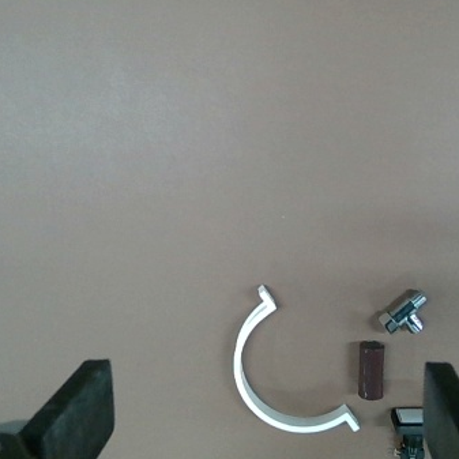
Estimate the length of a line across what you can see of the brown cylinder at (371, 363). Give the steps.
Real span ≈ 6.6 cm
Edge pixels: (371, 341), (371, 399)
Span in pixels = 399 - 341 = 58 px
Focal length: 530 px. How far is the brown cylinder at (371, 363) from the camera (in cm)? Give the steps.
Distance = focal length × real span / span in pixels = 530 × 6.6 / 58 = 60.3 cm
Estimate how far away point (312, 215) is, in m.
0.613
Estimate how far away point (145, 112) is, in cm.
59.5
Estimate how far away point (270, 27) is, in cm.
59.7
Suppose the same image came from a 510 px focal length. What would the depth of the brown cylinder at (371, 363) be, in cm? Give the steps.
Distance = focal length × real span / span in pixels = 510 × 6.6 / 58 = 58.0 cm
